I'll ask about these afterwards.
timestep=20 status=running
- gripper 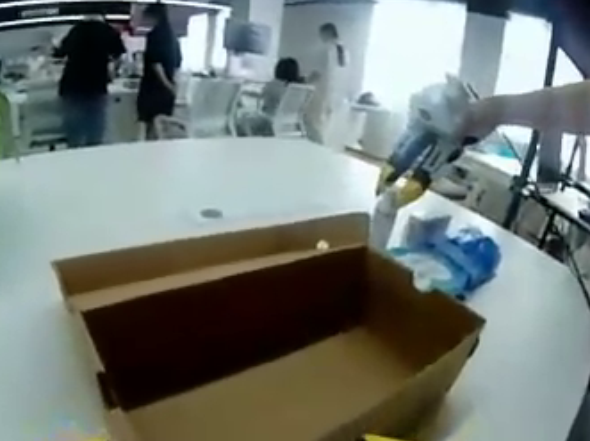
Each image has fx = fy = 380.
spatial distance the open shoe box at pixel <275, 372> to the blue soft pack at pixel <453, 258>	0.35 metres
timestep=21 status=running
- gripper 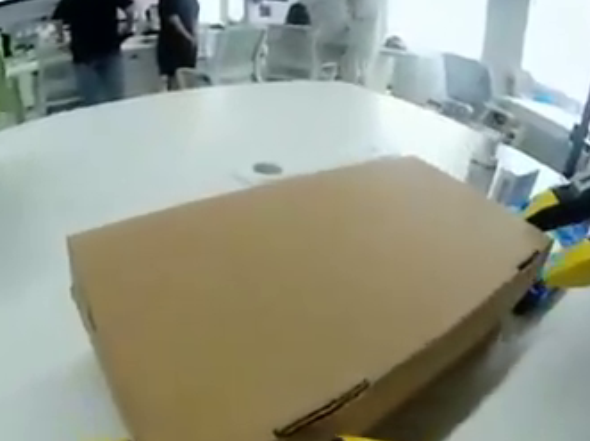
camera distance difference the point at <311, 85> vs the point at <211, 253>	0.93 metres
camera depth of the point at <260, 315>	0.15 metres
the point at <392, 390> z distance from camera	0.15 metres
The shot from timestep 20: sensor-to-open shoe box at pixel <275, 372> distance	0.32 metres
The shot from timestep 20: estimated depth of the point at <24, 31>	4.30 metres
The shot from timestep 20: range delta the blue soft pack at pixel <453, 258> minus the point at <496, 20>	-3.56 metres
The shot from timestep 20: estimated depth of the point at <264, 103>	3.21 metres
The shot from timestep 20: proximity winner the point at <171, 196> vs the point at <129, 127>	the point at <171, 196>
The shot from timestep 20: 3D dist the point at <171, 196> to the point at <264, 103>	2.72 metres
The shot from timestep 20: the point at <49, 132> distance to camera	2.51 metres
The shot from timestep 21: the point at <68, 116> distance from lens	0.76 metres
